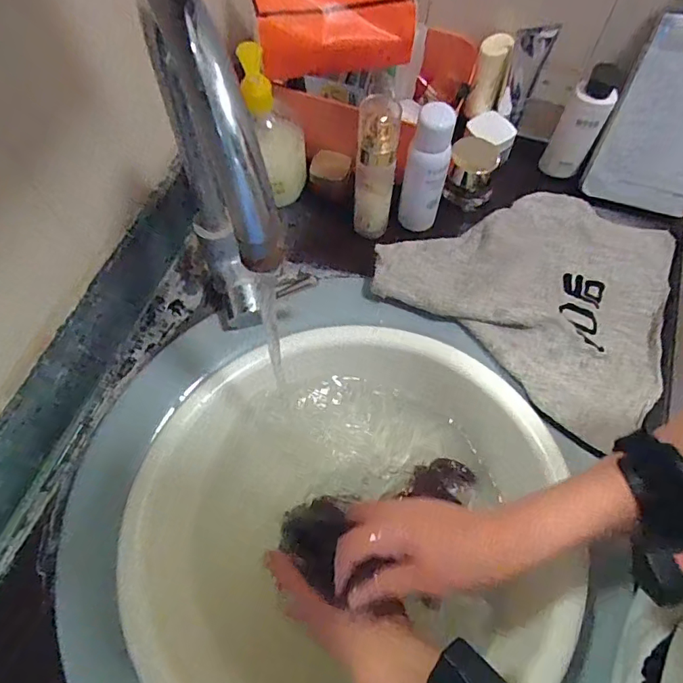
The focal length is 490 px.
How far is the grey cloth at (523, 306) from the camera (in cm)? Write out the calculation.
Edge pixels: (380, 244), (638, 427)
Real span ≈ 34.5 cm
Span in the image = √((638 - 380)² + (427 - 244)²) = 316 px
Depth = focal length · real span / span in the image = 490 · 34.5 / 316 = 53.5 cm
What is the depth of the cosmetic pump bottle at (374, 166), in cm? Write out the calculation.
Edge pixels: (381, 91), (371, 240)
Real span ≈ 15.4 cm
Span in the image = √((381 - 371)² + (240 - 91)²) = 149 px
Depth = focal length · real span / span in the image = 490 · 15.4 / 149 = 50.6 cm
